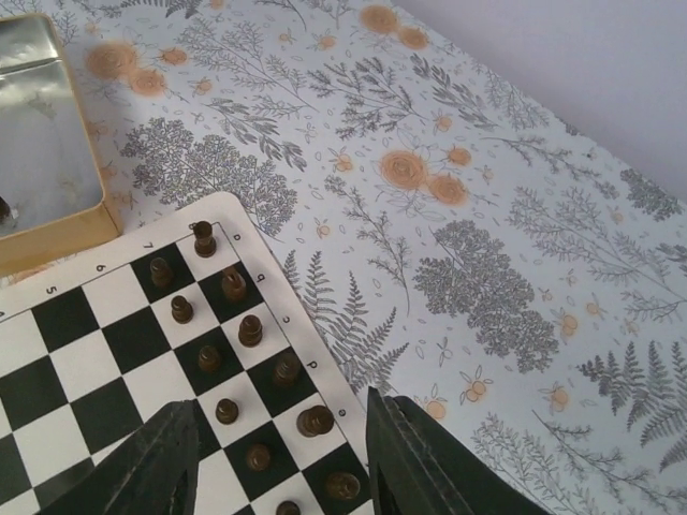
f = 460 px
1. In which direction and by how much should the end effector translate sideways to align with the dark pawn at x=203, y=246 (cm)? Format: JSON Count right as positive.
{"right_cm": -6.8}
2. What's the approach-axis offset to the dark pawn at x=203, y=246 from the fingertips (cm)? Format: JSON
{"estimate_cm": 24.0}
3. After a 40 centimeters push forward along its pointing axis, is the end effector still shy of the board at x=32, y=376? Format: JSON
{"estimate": false}
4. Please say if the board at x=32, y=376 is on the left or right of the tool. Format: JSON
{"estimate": "left"}
